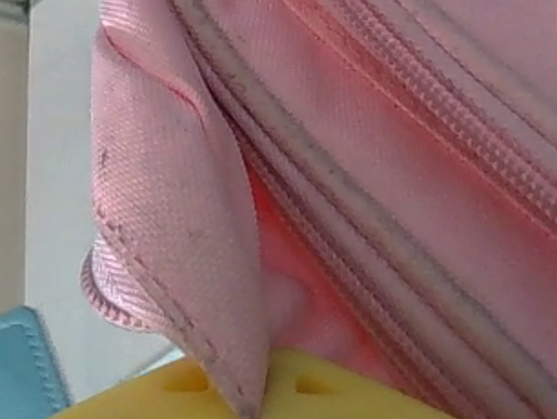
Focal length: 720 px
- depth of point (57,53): 779 mm.
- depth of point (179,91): 99 mm.
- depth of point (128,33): 103 mm.
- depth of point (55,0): 795 mm.
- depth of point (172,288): 82 mm.
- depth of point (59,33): 780 mm.
